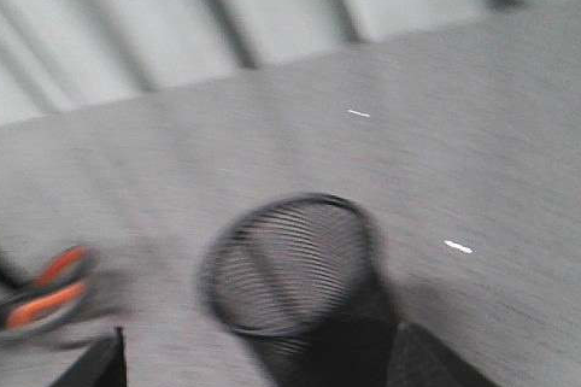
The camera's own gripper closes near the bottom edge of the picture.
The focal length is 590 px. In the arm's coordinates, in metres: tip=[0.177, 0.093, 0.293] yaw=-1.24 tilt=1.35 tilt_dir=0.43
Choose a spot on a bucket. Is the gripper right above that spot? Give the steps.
Bucket: pixel (297, 299)
Spot straight below the gripper: below the picture
Gap right in the picture ~ -0.035 m
Gap up in the picture ~ 0.172 m
Picture right, in the arm's axes = (cos(yaw), sin(yaw)) = (cos(-1.24), sin(-1.24)) = (0.325, -0.946)
Picture up, in the arm's axes = (-sin(yaw), cos(yaw)) = (0.946, 0.325)
Move = gap right * picture right + gap up * picture up = -0.035 * (0.325, -0.946) + 0.172 * (0.946, 0.325) = (0.151, 0.089) m
Goal = tip + move = (0.177, 0.093) + (0.151, 0.089) = (0.328, 0.182) m
Length of the move = sqrt(0.151**2 + 0.089**2) = 0.175 m
Lined up (within 0.02 m)? 0.175 >= 0.02, so no
